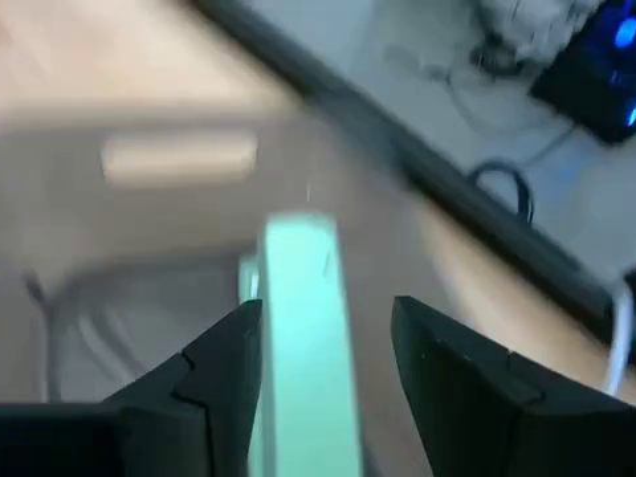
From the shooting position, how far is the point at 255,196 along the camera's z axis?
0.233 meters

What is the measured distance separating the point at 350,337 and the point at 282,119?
144 millimetres

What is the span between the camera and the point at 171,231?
0.207 meters

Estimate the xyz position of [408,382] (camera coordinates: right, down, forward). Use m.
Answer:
(0.020, 0.032, 0.096)

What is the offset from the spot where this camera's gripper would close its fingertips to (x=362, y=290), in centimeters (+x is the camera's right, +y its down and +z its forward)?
(2.0, 0.7, 11.0)

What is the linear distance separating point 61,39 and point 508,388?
30.6 cm

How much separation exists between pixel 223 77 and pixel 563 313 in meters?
0.249

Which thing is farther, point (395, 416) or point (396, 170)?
point (396, 170)

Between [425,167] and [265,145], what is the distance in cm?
9.7

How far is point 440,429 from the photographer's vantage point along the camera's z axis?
81 mm

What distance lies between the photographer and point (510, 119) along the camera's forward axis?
1.597m

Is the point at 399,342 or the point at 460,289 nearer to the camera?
the point at 399,342

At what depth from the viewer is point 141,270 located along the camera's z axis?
191mm

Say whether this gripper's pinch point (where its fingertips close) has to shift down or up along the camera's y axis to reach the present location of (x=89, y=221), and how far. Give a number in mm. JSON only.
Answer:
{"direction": "up", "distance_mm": 27}

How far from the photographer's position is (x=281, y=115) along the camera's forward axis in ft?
0.894

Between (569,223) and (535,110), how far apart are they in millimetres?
515

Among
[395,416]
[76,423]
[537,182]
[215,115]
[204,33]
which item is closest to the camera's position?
[76,423]

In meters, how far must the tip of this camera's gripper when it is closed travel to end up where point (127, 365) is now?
0.104

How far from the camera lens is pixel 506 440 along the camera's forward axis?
62 mm

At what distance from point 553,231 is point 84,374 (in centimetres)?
144.2

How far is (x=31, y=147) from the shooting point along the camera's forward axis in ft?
0.686

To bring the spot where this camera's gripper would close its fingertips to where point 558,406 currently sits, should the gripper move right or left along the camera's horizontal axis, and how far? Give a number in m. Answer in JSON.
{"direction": "right", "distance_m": 0.030}

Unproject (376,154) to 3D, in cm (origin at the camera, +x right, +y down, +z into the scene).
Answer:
(3.6, -5.3, 27.3)

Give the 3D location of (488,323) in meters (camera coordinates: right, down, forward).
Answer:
(0.088, 0.045, 0.230)

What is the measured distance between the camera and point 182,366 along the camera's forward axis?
0.067 metres

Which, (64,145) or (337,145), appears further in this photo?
(337,145)

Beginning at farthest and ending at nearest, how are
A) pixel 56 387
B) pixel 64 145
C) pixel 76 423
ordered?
pixel 64 145, pixel 56 387, pixel 76 423
